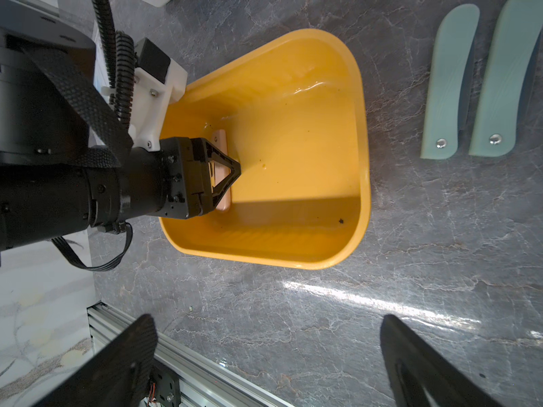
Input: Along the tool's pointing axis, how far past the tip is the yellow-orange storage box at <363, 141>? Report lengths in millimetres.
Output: roughly 82 mm
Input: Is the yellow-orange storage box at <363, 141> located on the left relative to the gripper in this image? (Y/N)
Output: N
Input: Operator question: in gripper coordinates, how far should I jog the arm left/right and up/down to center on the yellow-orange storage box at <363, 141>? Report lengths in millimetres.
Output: 61 mm to the right / 53 mm up
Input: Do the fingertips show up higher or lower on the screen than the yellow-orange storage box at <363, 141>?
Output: lower
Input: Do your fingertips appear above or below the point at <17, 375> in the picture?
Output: above
